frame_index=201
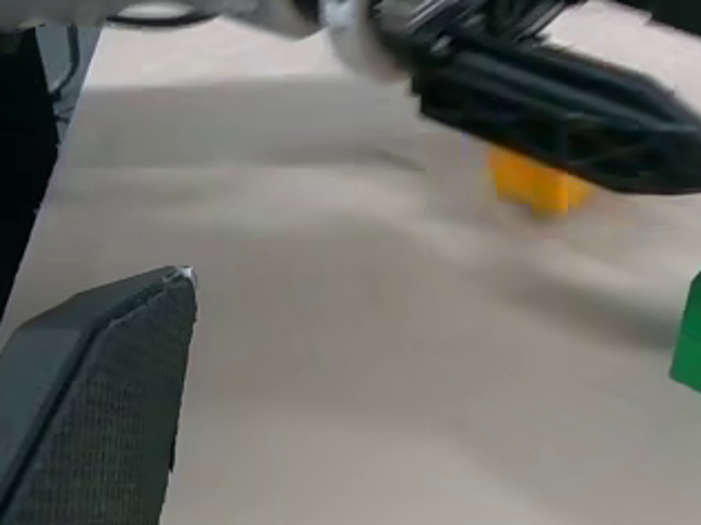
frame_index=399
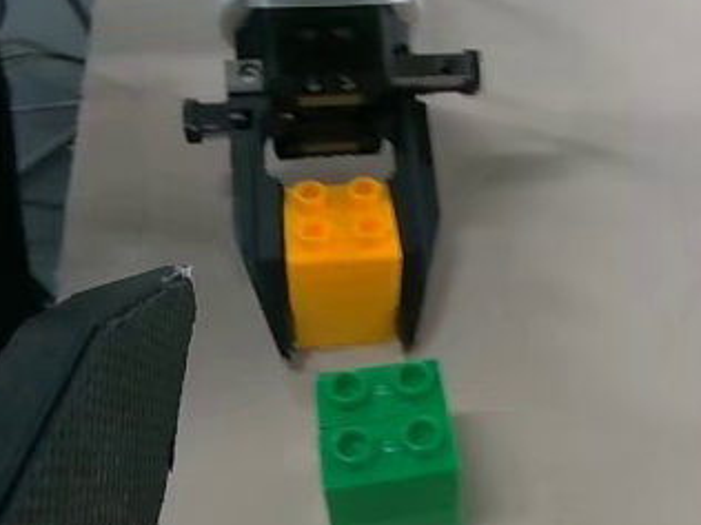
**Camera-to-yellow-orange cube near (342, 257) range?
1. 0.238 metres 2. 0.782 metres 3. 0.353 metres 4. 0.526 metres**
1.

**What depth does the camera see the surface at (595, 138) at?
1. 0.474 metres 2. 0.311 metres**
2.

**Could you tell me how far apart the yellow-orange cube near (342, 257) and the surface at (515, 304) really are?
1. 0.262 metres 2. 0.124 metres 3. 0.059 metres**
3.

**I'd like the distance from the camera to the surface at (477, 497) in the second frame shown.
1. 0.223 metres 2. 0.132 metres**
1.

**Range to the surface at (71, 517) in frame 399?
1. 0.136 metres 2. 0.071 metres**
2.

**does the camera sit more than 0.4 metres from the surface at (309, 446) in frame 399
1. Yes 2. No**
2.

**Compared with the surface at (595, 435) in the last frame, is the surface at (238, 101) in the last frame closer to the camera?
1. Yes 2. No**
2.

